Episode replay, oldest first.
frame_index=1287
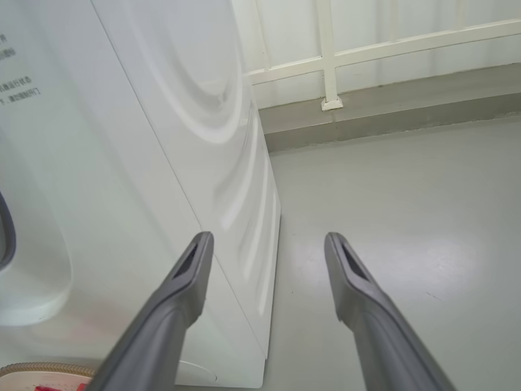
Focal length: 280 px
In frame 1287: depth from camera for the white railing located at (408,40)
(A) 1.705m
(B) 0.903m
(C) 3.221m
(B) 0.903m
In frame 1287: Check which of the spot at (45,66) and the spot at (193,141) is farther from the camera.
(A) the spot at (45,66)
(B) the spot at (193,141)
(B) the spot at (193,141)
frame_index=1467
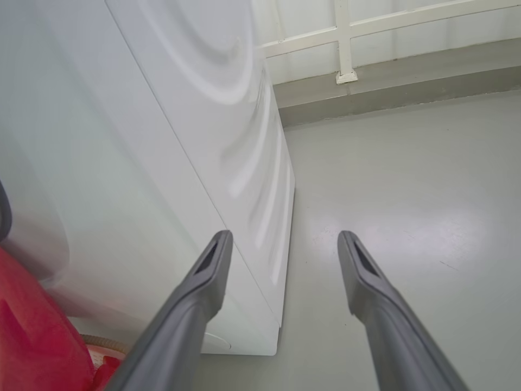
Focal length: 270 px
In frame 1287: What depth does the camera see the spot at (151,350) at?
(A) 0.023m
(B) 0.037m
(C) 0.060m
(C) 0.060m
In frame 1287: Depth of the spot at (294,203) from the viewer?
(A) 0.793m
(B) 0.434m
(A) 0.793m
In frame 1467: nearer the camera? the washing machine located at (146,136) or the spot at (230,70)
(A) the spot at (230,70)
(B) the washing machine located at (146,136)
(B) the washing machine located at (146,136)
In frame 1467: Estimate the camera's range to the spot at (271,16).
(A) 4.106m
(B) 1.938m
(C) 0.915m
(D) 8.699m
(C) 0.915m
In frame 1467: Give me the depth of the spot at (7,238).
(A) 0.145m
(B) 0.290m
(B) 0.290m
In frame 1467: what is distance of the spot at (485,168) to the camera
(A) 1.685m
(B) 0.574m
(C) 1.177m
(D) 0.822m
(B) 0.574m
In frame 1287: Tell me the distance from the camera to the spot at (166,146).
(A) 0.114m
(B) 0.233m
(B) 0.233m
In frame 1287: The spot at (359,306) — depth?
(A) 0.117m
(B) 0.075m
(B) 0.075m
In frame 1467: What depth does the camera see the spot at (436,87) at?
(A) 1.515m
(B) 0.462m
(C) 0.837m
(C) 0.837m
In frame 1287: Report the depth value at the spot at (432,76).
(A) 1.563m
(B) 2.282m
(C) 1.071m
(C) 1.071m
